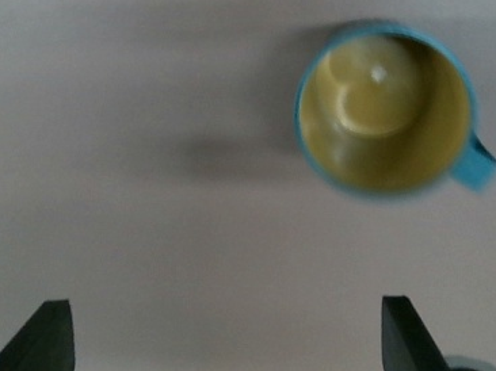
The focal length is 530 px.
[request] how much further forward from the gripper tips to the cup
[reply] Roughly 0.17 m.
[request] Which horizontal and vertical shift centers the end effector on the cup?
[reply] Right: 0.09 m, up: 0.04 m.
